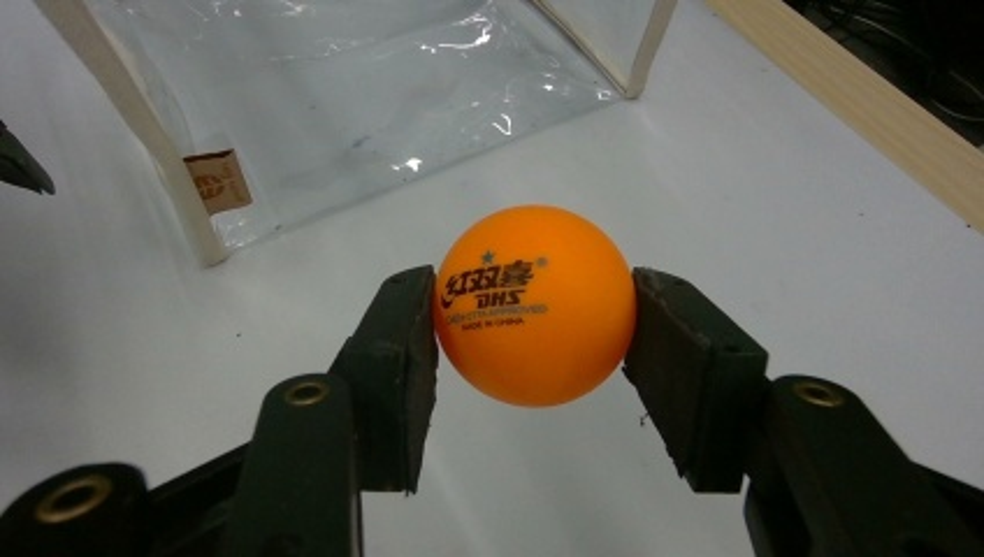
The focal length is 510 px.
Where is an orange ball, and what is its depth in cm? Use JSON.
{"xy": [534, 295], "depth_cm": 6.9}
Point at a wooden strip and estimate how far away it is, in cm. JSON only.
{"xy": [892, 121], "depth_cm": 34.1}
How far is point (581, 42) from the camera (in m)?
0.31
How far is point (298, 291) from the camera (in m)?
0.22
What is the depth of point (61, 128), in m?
0.25
